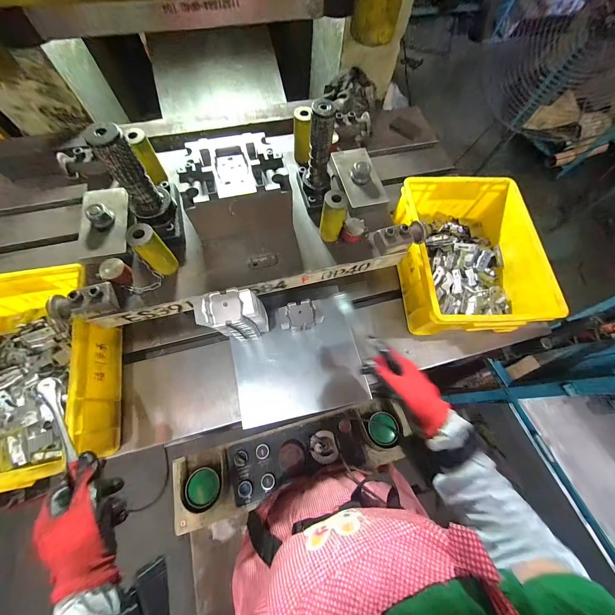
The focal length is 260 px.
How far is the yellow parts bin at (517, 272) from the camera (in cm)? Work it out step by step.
Edge pixels: (397, 272), (554, 272)
Actual size ≈ 35.0 cm
Size in the image = 554 − 397 = 157 px
Distance from the camera = focal length × actual size ÷ size in the image = 260 × 35.0 ÷ 157 = 58.0 cm
